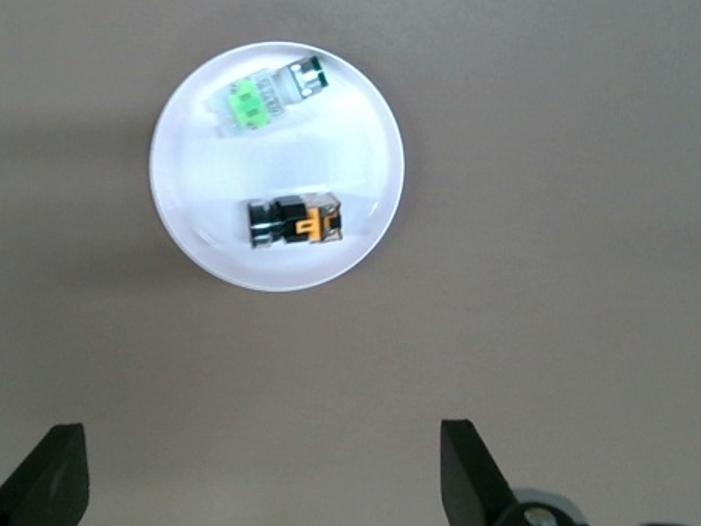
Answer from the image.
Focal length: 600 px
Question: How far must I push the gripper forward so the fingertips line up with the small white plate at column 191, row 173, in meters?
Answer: 0.297 meters

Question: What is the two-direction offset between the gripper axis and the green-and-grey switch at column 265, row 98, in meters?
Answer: 0.012 meters to the left and 0.109 meters up

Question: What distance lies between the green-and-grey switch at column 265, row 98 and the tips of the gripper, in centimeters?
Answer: 28.4 centimeters

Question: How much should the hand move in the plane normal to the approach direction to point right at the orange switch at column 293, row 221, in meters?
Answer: 0.007 meters to the right and 0.024 meters up

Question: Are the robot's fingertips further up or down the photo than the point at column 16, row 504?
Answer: up

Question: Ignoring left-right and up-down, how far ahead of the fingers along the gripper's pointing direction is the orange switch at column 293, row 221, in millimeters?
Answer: 267 millimeters

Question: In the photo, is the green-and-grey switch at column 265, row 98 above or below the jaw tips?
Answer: above

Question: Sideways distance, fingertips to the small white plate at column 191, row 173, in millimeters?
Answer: 70 millimeters to the left

